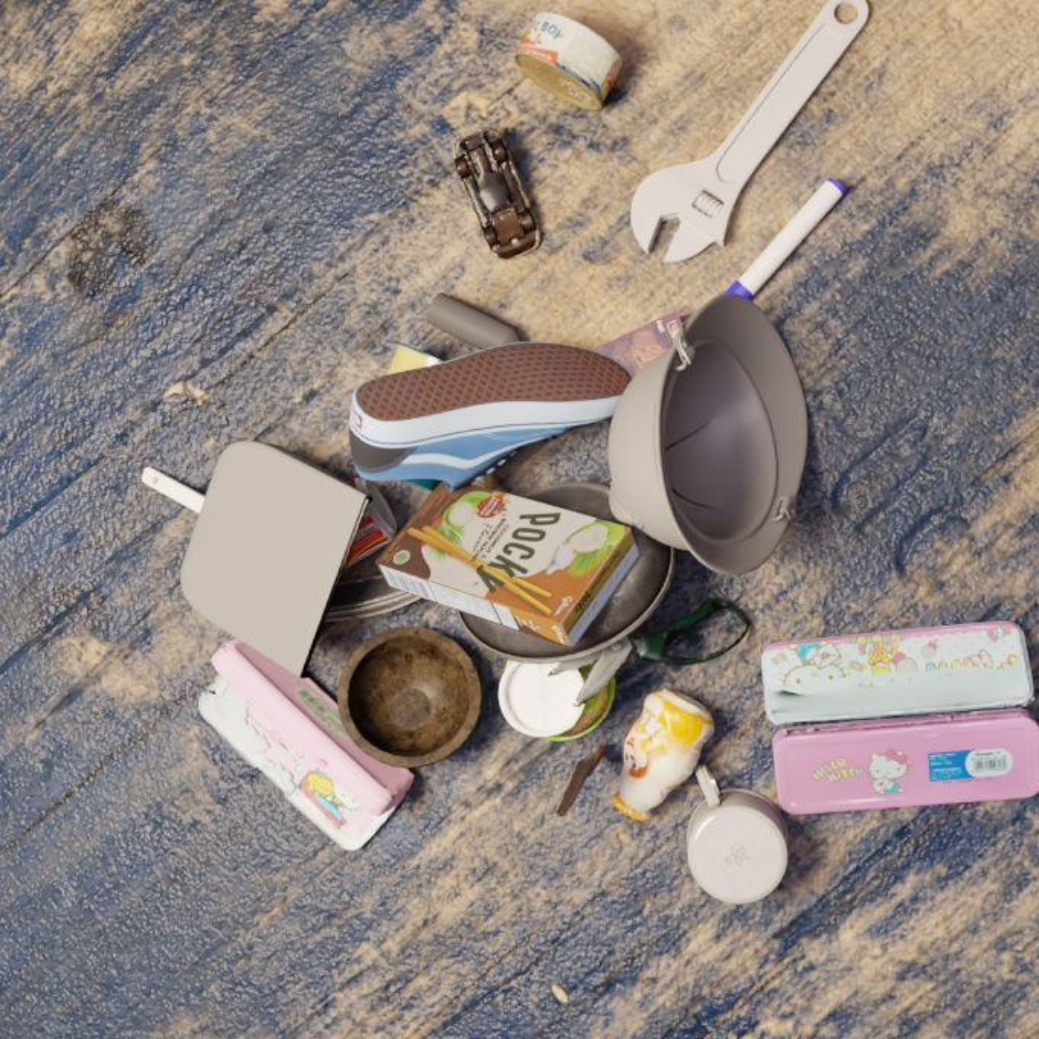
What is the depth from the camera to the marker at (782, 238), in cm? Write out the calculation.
Edges: (840, 182), (738, 295)
Physical size parallel to the image plane ≈ 12.9 cm
Apparent size = √((840 − 738)² + (295 − 182)²) = 152 px
Focal length ≈ 1400 px
Distance from the camera = focal length × physical size ÷ apparent size = 1400 × 12.9 ÷ 152 = 118.8 cm
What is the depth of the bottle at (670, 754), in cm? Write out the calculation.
Edges: (688, 696), (628, 816)
Physical size parallel to the image plane ≈ 11.2 cm
Apparent size = √((688 − 628)² + (816 − 696)²) = 134 px
Distance from the camera = focal length × physical size ÷ apparent size = 1400 × 11.2 ÷ 134 = 117.0 cm
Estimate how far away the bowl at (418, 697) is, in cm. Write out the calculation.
Edges: (337, 697), (482, 697)
Physical size parallel to the image plane ≈ 12.5 cm
Apparent size = 482 − 337 = 145 px
Distance from the camera = focal length × physical size ÷ apparent size = 1400 × 12.5 ÷ 145 = 120.7 cm
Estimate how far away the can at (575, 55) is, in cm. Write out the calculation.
Edges: (523, 35), (613, 86)
Physical size parallel to the image plane ≈ 8.7 cm
Apparent size = √((613 − 523)² + (86 − 35)²) = 103 px
Distance from the camera = focal length × physical size ÷ apparent size = 1400 × 8.7 ÷ 103 = 118.3 cm
